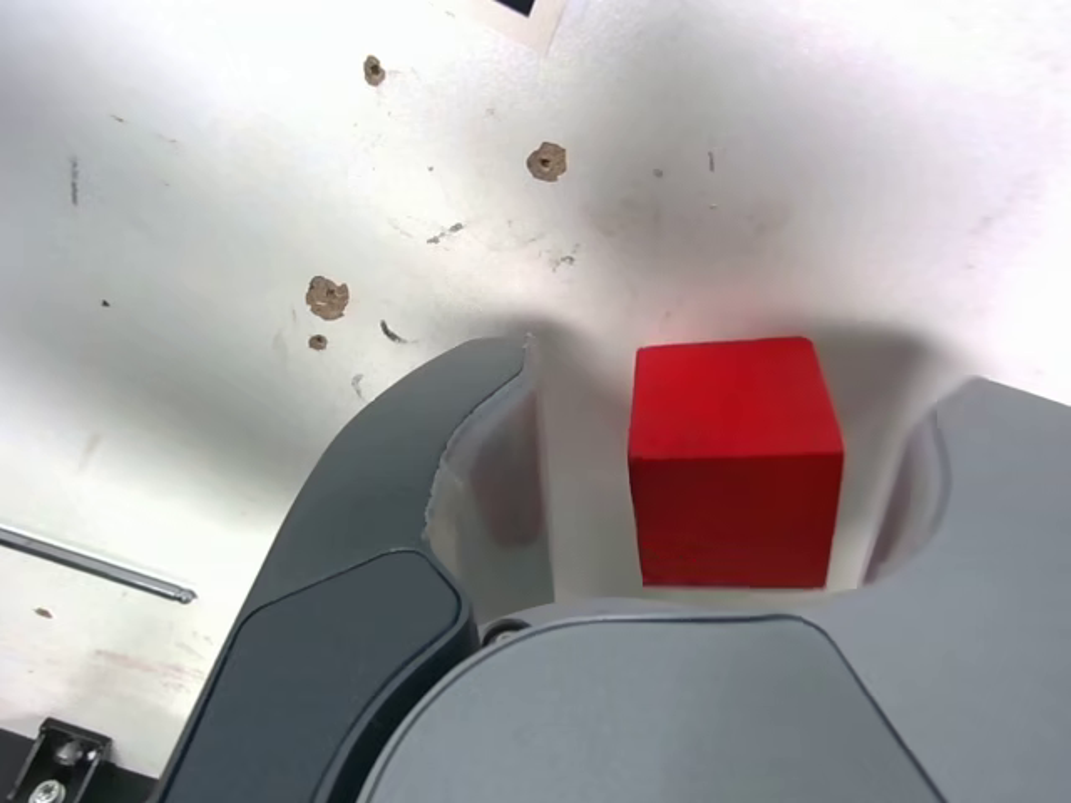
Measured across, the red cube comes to 1.5 inches.
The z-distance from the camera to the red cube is 4.9 inches.
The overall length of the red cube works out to 2.1 inches.
